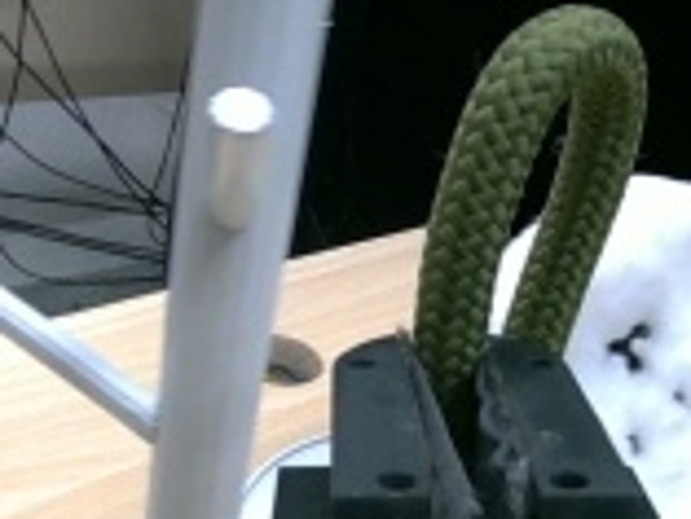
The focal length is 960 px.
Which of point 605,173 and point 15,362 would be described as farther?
point 15,362

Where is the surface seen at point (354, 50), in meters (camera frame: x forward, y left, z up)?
(1.452, -0.015, 0.307)

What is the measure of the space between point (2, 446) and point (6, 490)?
2.8 centimetres

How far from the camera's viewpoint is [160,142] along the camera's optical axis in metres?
2.000

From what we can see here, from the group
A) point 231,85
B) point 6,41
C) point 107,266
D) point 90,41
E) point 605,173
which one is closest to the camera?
point 605,173

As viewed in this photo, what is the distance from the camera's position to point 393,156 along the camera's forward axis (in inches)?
58.61

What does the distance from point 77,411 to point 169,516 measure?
24.3cm

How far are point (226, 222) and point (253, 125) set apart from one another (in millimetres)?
18

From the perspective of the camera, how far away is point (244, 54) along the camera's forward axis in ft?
0.495

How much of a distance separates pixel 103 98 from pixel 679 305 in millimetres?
1620

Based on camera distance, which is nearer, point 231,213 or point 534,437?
point 534,437

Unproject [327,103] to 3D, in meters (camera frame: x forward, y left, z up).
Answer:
(1.456, 0.025, 0.230)

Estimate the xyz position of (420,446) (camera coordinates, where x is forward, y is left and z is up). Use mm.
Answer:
(86, -7, -17)

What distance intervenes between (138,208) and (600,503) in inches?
80.30

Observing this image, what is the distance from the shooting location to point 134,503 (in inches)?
14.54

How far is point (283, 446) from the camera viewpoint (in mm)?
420

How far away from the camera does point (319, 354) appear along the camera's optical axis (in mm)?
503

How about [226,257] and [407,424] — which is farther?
[226,257]

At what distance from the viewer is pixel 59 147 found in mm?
2086

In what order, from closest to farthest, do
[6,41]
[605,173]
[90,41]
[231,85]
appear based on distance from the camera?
1. [605,173]
2. [231,85]
3. [6,41]
4. [90,41]

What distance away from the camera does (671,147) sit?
4.004ft

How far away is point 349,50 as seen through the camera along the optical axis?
1449mm

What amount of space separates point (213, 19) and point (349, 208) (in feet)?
4.625
